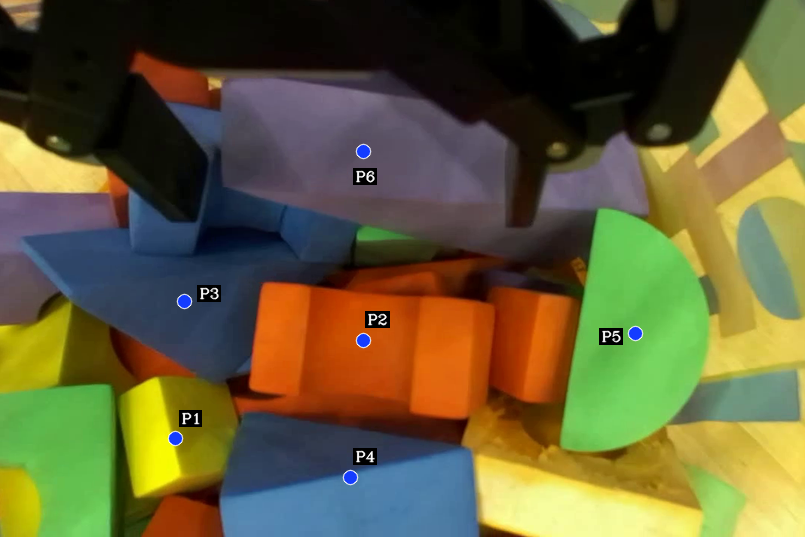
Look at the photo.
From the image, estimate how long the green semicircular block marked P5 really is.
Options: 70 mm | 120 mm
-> 70 mm
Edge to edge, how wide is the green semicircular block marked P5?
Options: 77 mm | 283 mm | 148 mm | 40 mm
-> 40 mm
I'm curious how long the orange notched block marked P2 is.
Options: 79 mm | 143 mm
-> 79 mm
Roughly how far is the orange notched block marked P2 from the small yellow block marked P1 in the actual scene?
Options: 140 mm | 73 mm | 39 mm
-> 73 mm
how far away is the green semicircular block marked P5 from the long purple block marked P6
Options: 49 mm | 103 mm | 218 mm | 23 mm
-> 103 mm
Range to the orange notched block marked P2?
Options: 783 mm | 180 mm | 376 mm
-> 180 mm
